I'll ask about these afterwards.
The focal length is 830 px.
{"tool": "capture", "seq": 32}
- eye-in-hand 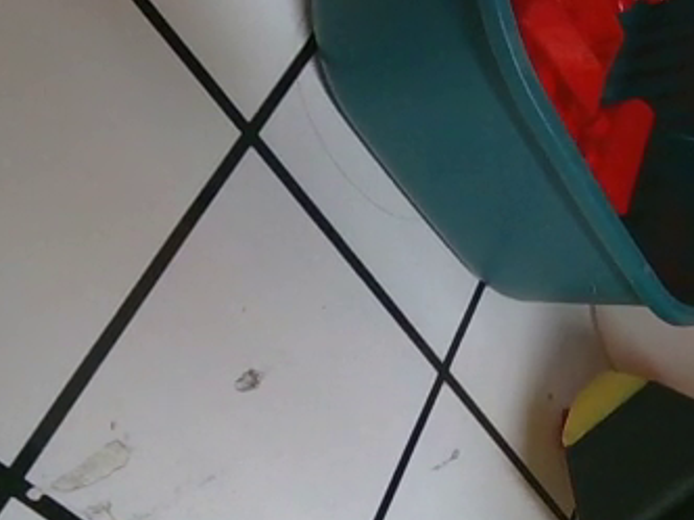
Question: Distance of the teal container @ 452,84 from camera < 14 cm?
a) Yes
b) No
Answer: b)

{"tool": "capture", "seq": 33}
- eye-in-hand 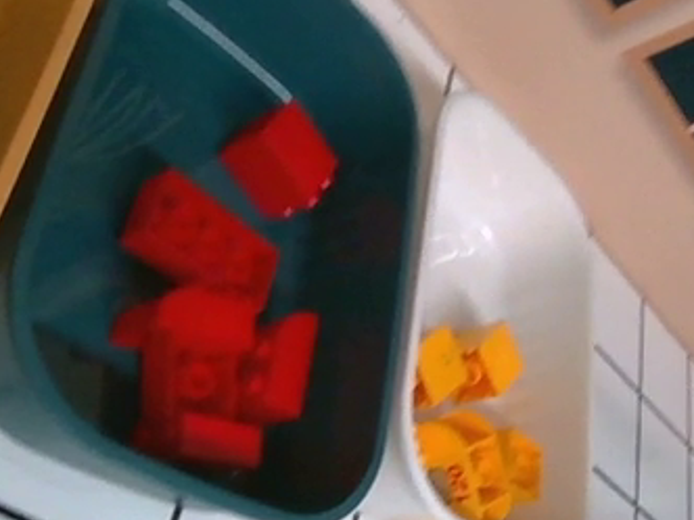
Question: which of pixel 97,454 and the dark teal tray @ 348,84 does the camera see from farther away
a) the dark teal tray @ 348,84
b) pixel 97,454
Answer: a)

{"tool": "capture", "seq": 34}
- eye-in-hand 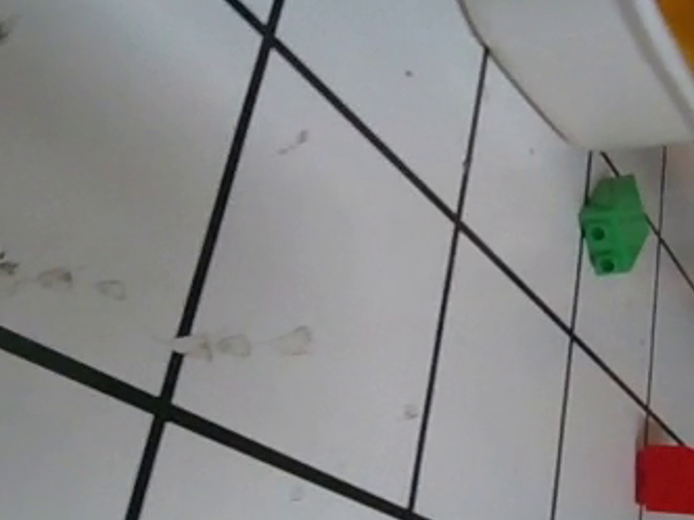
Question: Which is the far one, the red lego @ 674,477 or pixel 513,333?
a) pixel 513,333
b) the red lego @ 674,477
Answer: b)

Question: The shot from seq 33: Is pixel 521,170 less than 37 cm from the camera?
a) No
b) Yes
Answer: a)

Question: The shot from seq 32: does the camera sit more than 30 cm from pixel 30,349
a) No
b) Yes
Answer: a)

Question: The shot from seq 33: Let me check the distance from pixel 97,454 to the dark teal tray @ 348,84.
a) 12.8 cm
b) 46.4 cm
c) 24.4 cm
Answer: c)

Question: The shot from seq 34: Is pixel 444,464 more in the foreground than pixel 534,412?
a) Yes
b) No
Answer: a)

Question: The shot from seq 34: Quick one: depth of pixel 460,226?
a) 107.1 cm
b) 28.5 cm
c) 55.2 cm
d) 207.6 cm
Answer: b)

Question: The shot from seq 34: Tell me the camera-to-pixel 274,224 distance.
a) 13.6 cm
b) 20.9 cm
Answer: b)

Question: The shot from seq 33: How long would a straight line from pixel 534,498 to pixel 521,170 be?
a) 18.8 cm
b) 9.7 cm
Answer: a)

